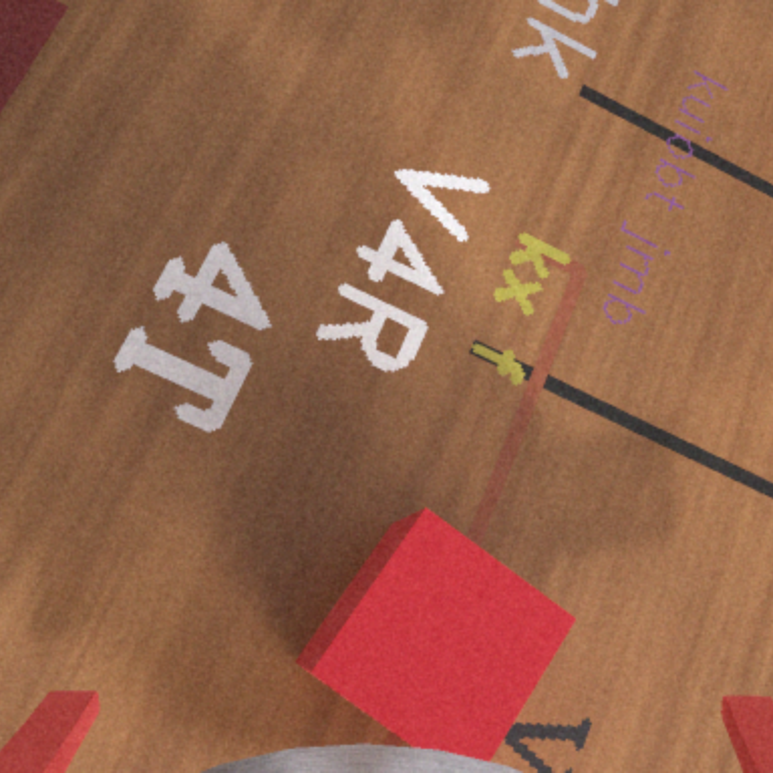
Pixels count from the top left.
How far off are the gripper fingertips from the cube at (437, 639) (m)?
0.014 metres.

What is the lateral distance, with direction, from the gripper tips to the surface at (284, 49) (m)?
Left by 0.031 metres.

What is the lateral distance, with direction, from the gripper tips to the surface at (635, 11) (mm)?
Right by 48 millimetres.

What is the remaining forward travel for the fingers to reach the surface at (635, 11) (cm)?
12.5 centimetres.

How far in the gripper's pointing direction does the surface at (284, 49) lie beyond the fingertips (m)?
0.095 metres.

